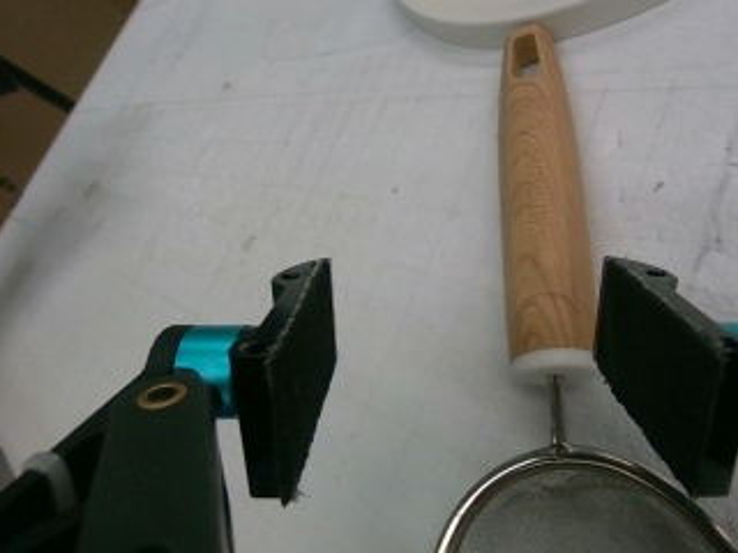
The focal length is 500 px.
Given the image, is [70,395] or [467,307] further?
[70,395]

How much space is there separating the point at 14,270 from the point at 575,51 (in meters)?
0.468

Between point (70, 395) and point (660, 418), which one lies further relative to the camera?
point (70, 395)

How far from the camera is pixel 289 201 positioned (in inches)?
9.22

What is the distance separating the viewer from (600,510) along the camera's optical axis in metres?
0.108

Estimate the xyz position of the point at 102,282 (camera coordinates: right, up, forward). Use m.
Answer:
(-0.164, -0.004, 0.327)

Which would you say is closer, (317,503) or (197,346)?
(197,346)

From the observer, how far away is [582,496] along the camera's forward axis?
112mm

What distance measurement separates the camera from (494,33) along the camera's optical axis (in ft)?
0.597

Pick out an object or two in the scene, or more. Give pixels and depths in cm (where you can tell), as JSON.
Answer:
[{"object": "white mat", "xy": [275, 150], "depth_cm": 26.0}, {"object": "strainer", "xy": [559, 346], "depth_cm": 11.2}, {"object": "round wire bowl", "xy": [582, 510]}, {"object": "wooden handle", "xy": [543, 208], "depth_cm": 12.7}]

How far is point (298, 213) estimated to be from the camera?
22.6 cm

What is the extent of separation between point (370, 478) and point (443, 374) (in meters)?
0.038

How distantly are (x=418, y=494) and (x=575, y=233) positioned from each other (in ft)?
0.271

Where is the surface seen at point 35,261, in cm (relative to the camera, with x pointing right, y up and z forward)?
(-26.5, 1.2, 42.5)

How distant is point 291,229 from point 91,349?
15.7cm

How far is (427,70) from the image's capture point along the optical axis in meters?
0.209

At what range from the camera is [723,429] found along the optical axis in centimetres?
5.9

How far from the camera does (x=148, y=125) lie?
392 mm
